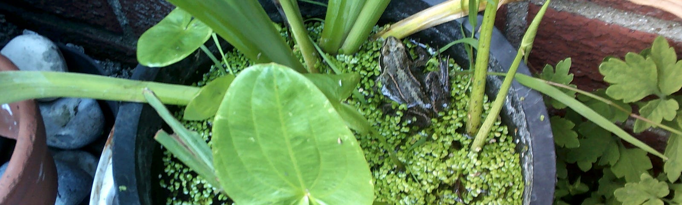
Comparing the frog at pixel (413, 81) with the green stem at pixel (496, 104), the nearer to the camera is the green stem.
The gray pebble at pixel (71, 122) has a depth from the camera of 28.0 inches.
The range from the camera to the large heart-shaped leaf at pixel (171, 39) is 17.6 inches.
From where the picture was taken, the point at (452, 69) is about 23.0 inches away.
The distance from the camera to the point at (391, 144) is 21.6 inches.
